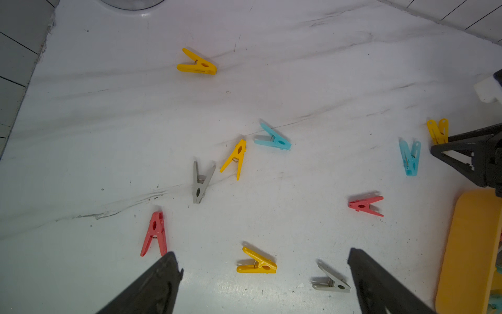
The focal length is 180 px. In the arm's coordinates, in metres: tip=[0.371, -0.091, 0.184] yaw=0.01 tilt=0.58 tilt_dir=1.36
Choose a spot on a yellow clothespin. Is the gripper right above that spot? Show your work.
Yellow clothespin: at (238, 154)
Going straight down, the gripper lands at: (242, 204)
Offset right in the image ≈ -0.006 m
Offset up in the image ≈ 0.070 m
Image right, in the arm's axes = (cos(yaw), sin(yaw)) = (cos(0.01), sin(0.01)) = (1.000, 0.010)
Image up, in the arm's axes = (-sin(yaw), cos(yaw)) = (-0.010, 1.000)
Move = offset right × image right + offset up × image up = -0.006 × (1.000, 0.010) + 0.070 × (-0.010, 1.000) = (-0.007, 0.070) m
Goal = tip + move = (0.371, -0.091) + (-0.007, 0.070) = (0.364, -0.021) m
Length of the move = √((-0.007)² + 0.070²) = 0.070 m
Lined up (within 0.02 m)? 0.070 ≥ 0.02, so no
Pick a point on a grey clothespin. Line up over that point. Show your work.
Grey clothespin: at (201, 181)
Going straight down, the gripper lands at: (242, 204)
Offset right in the image ≈ -0.059 m
Offset up in the image ≈ 0.033 m
Image right, in the arm's axes = (cos(yaw), sin(yaw)) = (cos(0.01), sin(0.01)) = (1.000, 0.010)
Image up, in the arm's axes = (-sin(yaw), cos(yaw)) = (-0.010, 1.000)
Move = offset right × image right + offset up × image up = -0.059 × (1.000, 0.010) + 0.033 × (-0.010, 1.000) = (-0.059, 0.032) m
Goal = tip + move = (0.371, -0.091) + (-0.059, 0.032) = (0.312, -0.059) m
Length of the move = √((-0.059)² + 0.032²) = 0.067 m
Already lined up (within 0.02 m)? 0.067 ≥ 0.02, so no
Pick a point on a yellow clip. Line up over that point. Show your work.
Yellow clip: at (203, 67)
Going straight down, the gripper lands at: (242, 204)
Offset right in the image ≈ -0.059 m
Offset up in the image ≈ 0.192 m
Image right, in the arm's axes = (cos(yaw), sin(yaw)) = (cos(0.01), sin(0.01)) = (1.000, 0.010)
Image up, in the arm's axes = (-sin(yaw), cos(yaw)) = (-0.010, 1.000)
Move = offset right × image right + offset up × image up = -0.059 × (1.000, 0.010) + 0.192 × (-0.010, 1.000) = (-0.061, 0.191) m
Goal = tip + move = (0.371, -0.091) + (-0.061, 0.191) = (0.310, 0.100) m
Length of the move = √((-0.061)² + 0.191²) = 0.201 m
Already lined up (within 0.02 m)? 0.201 ≥ 0.02, so no
